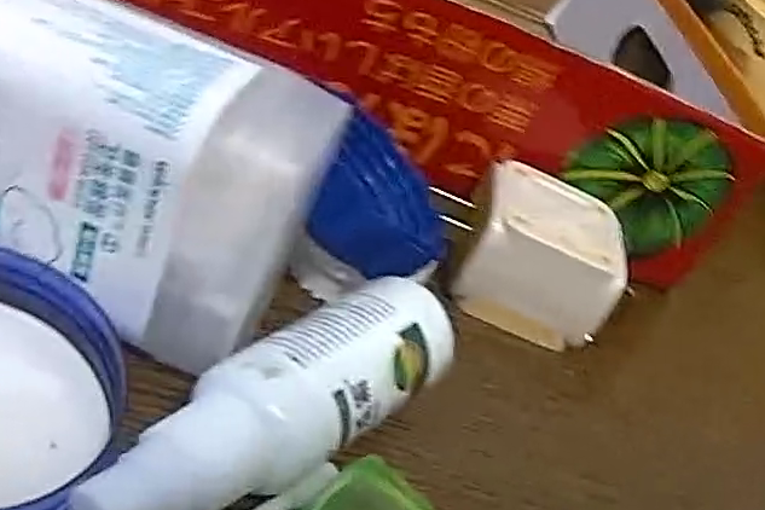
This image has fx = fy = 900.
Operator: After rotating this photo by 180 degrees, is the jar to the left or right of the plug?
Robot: right
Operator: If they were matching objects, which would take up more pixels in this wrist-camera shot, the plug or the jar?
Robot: the jar
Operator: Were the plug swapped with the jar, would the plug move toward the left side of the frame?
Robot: yes
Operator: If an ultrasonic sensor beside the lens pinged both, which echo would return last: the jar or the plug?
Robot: the plug
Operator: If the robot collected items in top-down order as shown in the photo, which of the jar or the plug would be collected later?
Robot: the plug
